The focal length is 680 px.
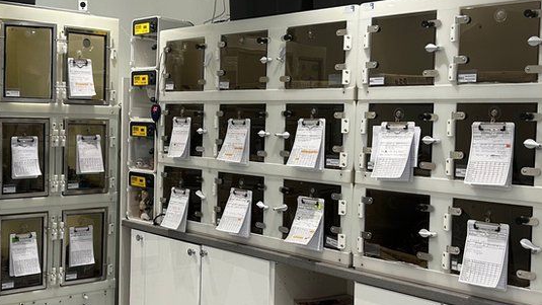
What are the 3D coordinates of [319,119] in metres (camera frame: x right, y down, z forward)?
(0.23, -0.16, 3.27)

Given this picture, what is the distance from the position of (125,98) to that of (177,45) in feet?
2.06

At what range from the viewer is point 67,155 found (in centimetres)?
428

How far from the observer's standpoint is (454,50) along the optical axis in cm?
279

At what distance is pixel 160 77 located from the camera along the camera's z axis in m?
4.16

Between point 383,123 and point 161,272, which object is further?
point 161,272

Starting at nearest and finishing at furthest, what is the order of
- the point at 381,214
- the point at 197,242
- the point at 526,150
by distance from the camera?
the point at 526,150
the point at 381,214
the point at 197,242

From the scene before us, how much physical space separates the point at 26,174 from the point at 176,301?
1196 mm

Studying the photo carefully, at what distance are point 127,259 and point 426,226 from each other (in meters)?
2.31

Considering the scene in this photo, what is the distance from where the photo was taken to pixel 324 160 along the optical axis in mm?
3237

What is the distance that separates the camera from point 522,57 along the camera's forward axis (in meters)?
2.61

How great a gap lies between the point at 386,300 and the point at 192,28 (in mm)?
1893

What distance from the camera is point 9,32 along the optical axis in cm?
396

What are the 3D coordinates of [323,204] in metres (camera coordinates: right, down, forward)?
(0.25, 0.25, 3.25)

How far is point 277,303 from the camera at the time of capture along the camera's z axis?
3.45m

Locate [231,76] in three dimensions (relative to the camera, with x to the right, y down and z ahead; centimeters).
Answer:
(-22, -42, 369)

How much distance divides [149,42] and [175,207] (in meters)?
1.18

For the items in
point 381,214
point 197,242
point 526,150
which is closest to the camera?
point 526,150

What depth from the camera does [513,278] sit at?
8.66 ft

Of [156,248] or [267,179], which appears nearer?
[267,179]

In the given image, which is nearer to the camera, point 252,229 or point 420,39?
point 420,39

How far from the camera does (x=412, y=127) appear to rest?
292 cm

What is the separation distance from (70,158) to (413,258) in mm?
2381
